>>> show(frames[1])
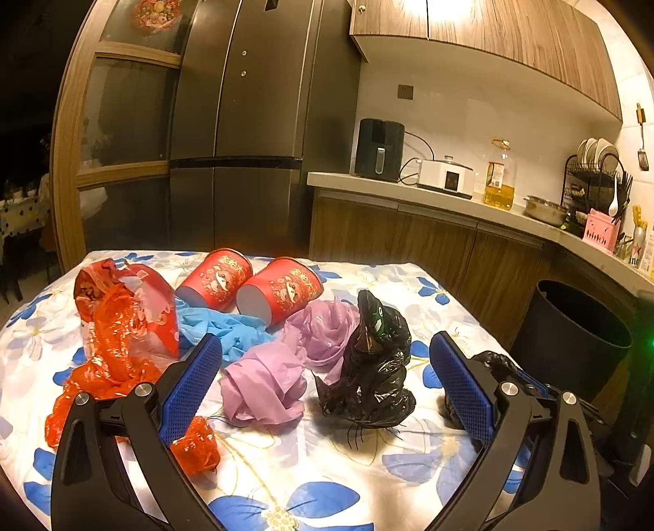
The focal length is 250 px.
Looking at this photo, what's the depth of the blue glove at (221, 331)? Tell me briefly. Around 19.4 cm.
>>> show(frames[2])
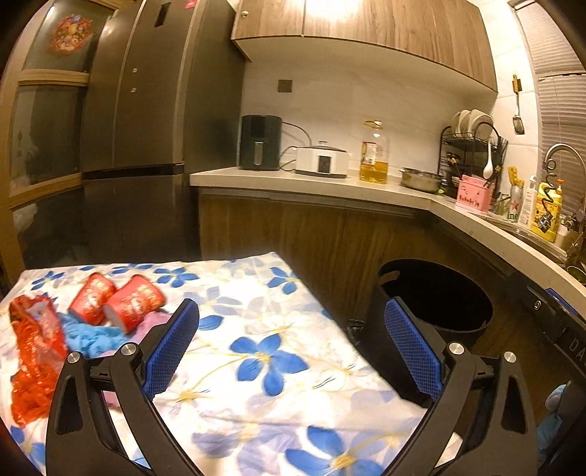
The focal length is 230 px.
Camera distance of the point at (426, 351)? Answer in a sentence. The depth is 6.5 cm.
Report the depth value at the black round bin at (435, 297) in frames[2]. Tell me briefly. 39.6 cm from the camera.
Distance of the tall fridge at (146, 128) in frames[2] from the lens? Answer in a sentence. The depth is 66.4 cm.
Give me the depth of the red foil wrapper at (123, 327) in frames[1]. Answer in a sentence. It's 12.1 cm away.
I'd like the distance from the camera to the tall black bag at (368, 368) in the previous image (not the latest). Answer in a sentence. The tall black bag at (368, 368) in the previous image (not the latest) sits about 13.9 cm away.
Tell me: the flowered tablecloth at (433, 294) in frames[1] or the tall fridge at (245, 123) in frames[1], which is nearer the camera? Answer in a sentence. The flowered tablecloth is closer to the camera.
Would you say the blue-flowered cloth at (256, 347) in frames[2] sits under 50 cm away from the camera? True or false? true
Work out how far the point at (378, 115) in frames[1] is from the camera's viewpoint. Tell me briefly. Somewhere near 119.5 cm.
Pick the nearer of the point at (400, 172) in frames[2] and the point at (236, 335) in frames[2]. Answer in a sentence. The point at (236, 335) in frames[2] is closer.
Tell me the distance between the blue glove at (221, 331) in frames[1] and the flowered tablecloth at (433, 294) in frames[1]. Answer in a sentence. My estimate is 35.9 cm.
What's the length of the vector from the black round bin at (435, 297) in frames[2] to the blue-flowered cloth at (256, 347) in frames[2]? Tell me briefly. 37.2 cm or so.
